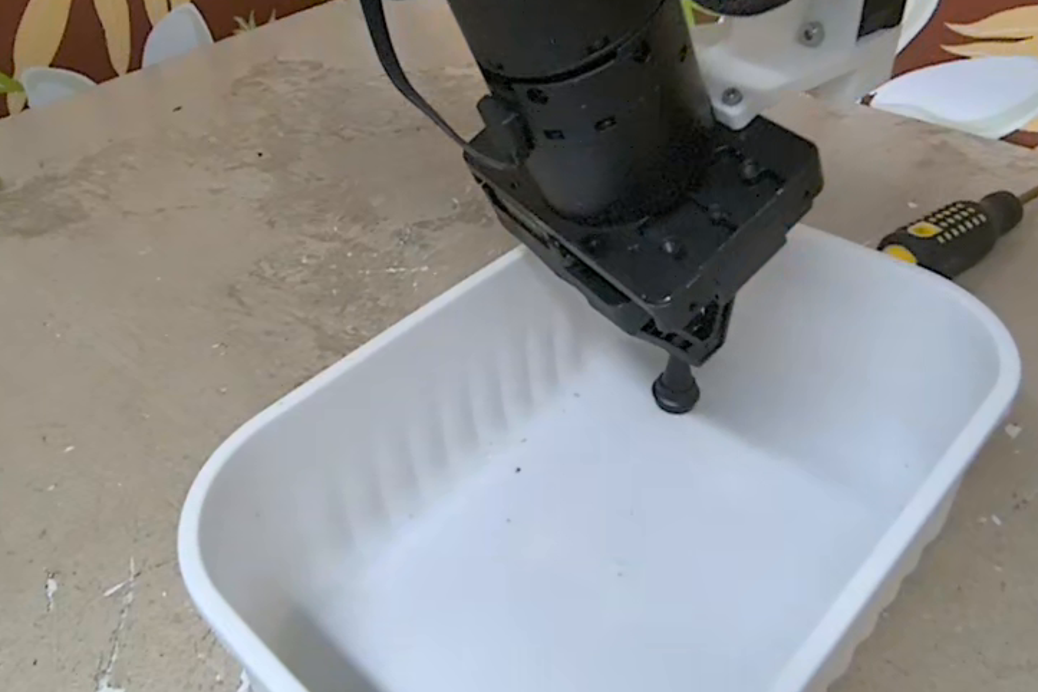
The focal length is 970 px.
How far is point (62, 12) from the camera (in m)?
0.737
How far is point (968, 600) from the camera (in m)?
0.302
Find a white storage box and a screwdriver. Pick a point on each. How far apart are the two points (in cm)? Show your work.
White storage box: pixel (543, 595), depth ≈ 31.2 cm
Screwdriver: pixel (945, 241), depth ≈ 42.2 cm
Difference across the image ≈ 21.5 cm
Depth difference = 42.2 − 31.2 = 11.0 cm
Straight-line distance = √(difference across the image² + depth difference²) = √(21.5² + 11.0²) = 24.2 cm
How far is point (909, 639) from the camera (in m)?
0.292
